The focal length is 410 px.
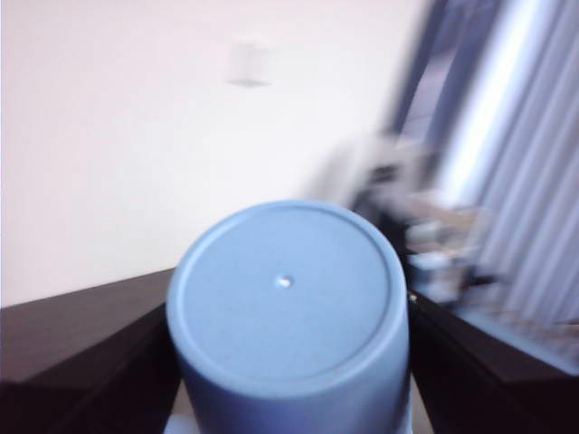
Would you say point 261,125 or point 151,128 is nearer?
point 151,128

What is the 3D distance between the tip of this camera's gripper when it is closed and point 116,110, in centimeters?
70.5

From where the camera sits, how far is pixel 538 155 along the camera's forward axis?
2.315 m

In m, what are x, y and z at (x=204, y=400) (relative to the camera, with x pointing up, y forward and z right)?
(-0.040, 0.089, -0.020)

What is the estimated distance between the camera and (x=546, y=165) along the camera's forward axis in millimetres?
2275

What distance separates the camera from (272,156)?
1099mm

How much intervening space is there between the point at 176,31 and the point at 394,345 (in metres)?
0.792

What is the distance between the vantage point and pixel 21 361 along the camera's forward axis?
0.637 m

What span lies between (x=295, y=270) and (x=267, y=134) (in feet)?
3.205

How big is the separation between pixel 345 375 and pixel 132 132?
77.8 centimetres

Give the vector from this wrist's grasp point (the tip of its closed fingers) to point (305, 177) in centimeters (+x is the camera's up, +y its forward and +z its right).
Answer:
(15.0, 112.7, 2.8)

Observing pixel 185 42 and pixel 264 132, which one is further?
pixel 264 132

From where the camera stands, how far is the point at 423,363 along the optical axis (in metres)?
0.111

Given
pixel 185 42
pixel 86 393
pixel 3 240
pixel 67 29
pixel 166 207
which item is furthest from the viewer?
pixel 166 207

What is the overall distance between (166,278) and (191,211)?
16.8cm

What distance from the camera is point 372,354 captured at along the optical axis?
8.3 cm

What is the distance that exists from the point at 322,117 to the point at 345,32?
0.232m

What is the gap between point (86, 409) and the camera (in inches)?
2.94

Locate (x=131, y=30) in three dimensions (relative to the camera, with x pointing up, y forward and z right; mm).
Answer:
(312, 686, -273)

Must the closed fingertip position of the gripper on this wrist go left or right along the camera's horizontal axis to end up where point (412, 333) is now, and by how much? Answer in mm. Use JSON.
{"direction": "right", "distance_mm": 33}

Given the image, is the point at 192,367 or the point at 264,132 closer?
the point at 192,367

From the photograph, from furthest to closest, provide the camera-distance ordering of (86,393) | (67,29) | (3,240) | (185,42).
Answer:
1. (185,42)
2. (3,240)
3. (67,29)
4. (86,393)

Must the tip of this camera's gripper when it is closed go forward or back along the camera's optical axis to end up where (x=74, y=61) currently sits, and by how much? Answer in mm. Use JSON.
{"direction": "forward", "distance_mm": 507}

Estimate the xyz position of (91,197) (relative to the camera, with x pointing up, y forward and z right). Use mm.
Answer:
(37, 759, -376)

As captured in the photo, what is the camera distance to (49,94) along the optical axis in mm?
631

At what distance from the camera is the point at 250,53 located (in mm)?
895

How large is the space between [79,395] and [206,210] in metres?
0.944
